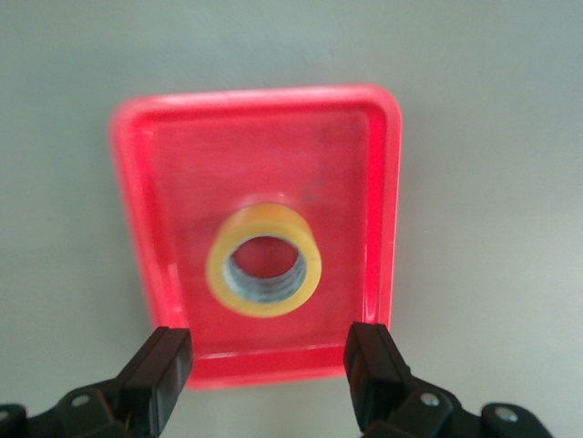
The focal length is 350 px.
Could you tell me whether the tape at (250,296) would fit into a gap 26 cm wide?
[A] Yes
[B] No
[A] Yes
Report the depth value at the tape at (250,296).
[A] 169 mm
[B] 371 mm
[B] 371 mm
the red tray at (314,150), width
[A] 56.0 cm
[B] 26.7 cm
[B] 26.7 cm
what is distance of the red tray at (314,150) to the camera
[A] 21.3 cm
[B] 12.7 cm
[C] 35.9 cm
[C] 35.9 cm
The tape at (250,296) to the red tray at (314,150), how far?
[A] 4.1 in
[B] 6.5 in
[B] 6.5 in
